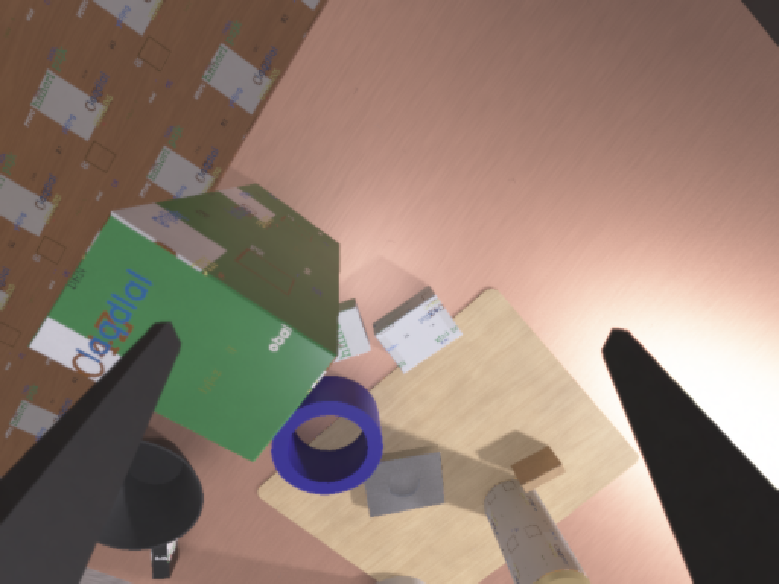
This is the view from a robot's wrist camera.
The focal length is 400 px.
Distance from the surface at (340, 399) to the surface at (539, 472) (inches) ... 9.7
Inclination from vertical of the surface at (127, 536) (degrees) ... 34
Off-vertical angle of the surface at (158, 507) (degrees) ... 36
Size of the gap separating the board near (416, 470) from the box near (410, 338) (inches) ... 4.4
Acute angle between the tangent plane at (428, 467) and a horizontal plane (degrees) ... 0
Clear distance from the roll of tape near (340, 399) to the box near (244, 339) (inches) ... 3.6
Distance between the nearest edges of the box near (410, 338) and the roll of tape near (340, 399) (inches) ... 1.9
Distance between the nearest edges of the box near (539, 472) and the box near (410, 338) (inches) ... 7.7
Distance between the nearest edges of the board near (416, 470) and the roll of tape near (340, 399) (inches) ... 0.3
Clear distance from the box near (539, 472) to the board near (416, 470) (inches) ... 3.3
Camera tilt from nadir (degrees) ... 18
